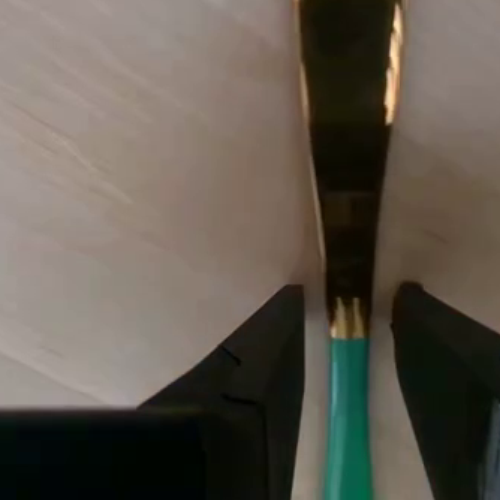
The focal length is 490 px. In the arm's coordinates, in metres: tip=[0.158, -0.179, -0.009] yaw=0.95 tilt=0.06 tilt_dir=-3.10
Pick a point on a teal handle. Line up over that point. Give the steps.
Teal handle: pixel (355, 452)
Going straight down, the gripper lands at: (350, 313)
Offset right in the picture ≈ 0.003 m
Offset up in the picture ≈ -0.035 m
Picture right, in the arm's axes = (cos(yaw), sin(yaw)) = (cos(0.95), sin(0.95)) = (0.582, 0.813)
Picture up, in the arm's axes = (-sin(yaw), cos(yaw)) = (-0.813, 0.582)
Move = offset right × picture right + offset up × picture up = 0.003 × (0.582, 0.813) + (-0.035) × (-0.813, 0.582) = (0.030, -0.018) m
Target = tip + move = (0.158, -0.179) + (0.030, -0.018) = (0.188, -0.197) m
Length of the move = √(0.030² + (-0.018)²) = 0.035 m
Lined up to begin with (within 0.02 m)? 0.035 ≥ 0.02, so no
